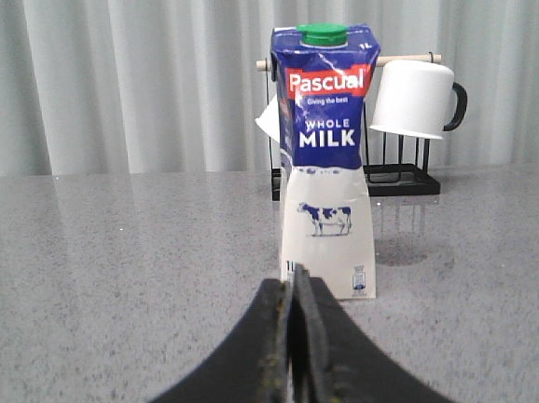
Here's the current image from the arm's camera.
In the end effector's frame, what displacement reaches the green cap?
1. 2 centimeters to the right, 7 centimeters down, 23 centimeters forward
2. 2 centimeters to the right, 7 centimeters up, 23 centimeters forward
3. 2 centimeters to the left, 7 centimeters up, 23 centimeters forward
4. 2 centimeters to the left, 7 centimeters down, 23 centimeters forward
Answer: 2
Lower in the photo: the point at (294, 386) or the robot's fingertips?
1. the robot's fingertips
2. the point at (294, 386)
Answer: 2
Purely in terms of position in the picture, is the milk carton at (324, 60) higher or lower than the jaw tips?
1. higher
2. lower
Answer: 1
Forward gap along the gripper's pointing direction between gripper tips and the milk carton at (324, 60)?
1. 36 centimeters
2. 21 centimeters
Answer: 2
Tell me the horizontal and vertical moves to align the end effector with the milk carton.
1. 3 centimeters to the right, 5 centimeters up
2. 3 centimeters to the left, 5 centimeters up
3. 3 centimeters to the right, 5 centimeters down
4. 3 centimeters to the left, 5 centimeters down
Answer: 1
